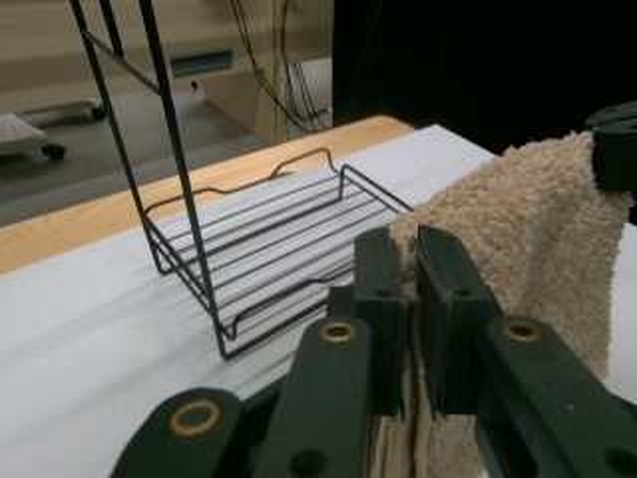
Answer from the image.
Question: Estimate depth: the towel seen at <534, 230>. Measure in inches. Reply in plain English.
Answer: 4.6 inches.

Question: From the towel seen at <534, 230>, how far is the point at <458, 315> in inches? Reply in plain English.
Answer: The distance is about 2.3 inches.

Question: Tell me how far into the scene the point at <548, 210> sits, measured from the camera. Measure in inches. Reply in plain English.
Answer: Depth: 4.8 inches.

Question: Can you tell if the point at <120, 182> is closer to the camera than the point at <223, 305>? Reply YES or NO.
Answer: NO

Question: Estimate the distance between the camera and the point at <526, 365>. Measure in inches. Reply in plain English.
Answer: It's roughly 2.3 inches from the lens.

